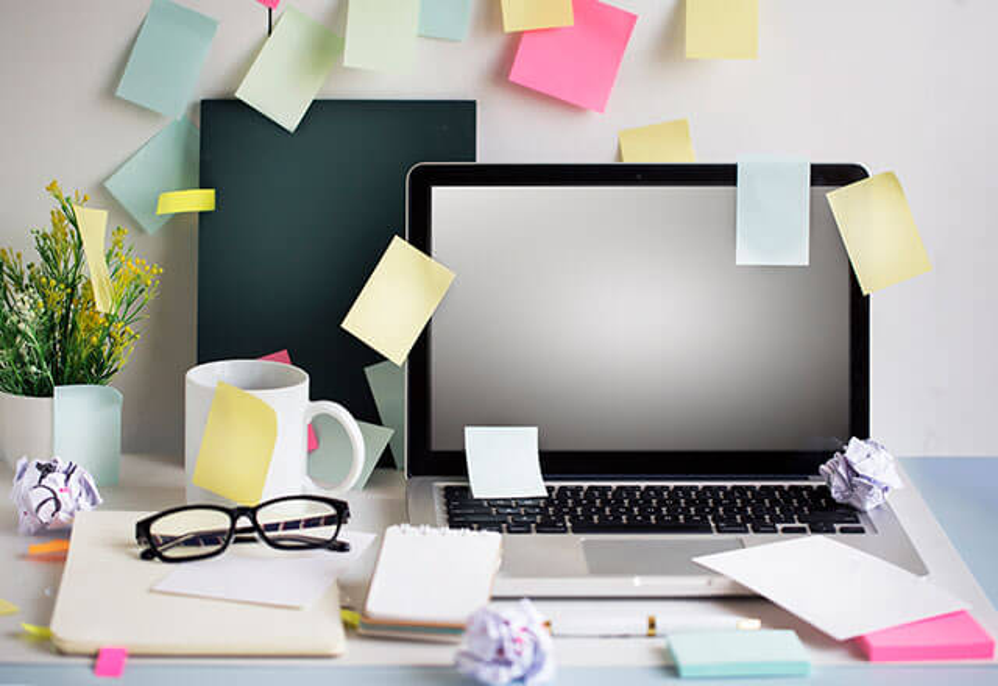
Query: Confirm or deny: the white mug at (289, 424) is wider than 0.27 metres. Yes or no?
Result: no
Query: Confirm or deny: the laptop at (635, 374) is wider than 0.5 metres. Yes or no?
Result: no
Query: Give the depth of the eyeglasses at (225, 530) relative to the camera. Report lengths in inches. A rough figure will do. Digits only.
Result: 36
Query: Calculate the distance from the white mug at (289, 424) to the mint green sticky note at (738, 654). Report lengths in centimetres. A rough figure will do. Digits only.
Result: 34
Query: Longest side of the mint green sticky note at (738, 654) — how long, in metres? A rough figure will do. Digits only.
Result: 0.07
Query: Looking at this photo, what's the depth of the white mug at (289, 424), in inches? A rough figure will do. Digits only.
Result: 39
